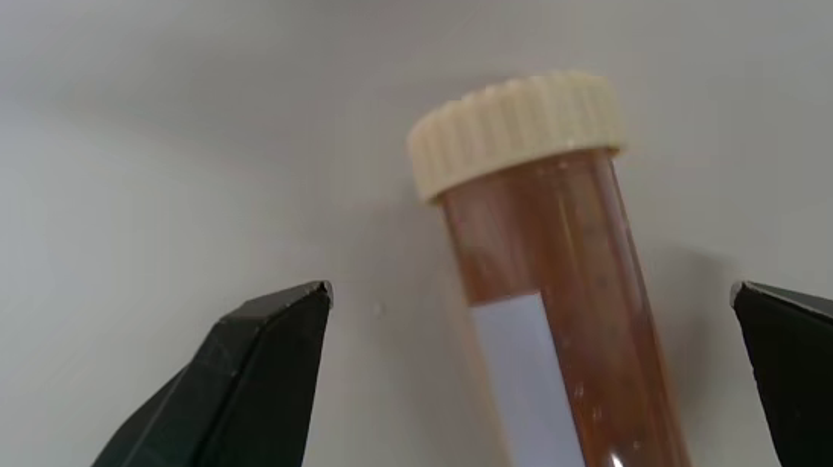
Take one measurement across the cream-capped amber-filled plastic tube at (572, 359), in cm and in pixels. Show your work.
Physical span ≈ 2.6 cm
Opposite edges: (491, 377), (656, 341)
Span in the image = √((656 − 491)² + (377 − 341)²) = 169 px
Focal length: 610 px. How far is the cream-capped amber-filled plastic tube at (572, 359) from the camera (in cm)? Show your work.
Depth = focal length × physical span / span in the image = 610 × 2.6 / 169 = 9.4 cm
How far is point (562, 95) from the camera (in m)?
0.092
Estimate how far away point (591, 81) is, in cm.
9.5
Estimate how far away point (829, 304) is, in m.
0.085
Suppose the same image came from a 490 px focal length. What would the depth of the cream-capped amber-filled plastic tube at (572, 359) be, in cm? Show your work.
Depth = focal length × physical span / span in the image = 490 × 2.6 / 169 = 7.5 cm
